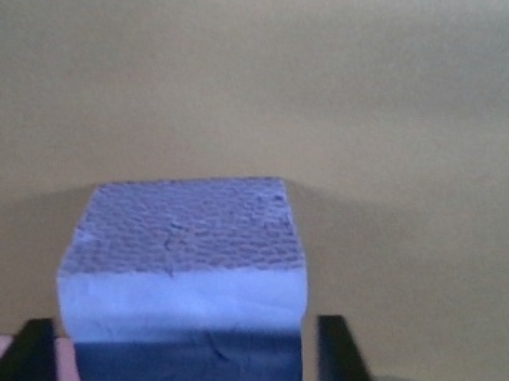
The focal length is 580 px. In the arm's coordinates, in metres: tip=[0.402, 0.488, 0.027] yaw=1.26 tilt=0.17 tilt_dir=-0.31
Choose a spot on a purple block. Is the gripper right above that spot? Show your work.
Purple block: pixel (183, 340)
Going straight down, the gripper lands at: (188, 334)
Error right in the picture ≈ 0.001 m
Error up in the picture ≈ 0.018 m
Picture right, in the arm's axes = (cos(yaw), sin(yaw)) = (cos(1.26), sin(1.26)) = (0.306, 0.952)
Picture up, in the arm's axes = (-sin(yaw), cos(yaw)) = (-0.952, 0.306)
Move = error right × picture right + error up × picture up = 0.001 × (0.306, 0.952) + 0.018 × (-0.952, 0.306) = (-0.017, 0.006) m
Goal = tip + move = (0.402, 0.488) + (-0.017, 0.006) = (0.385, 0.494) m
Length of the move = √((-0.017)² + 0.006²) = 0.018 m
Lined up (within 0.02 m)? 0.018 < 0.02, so yes
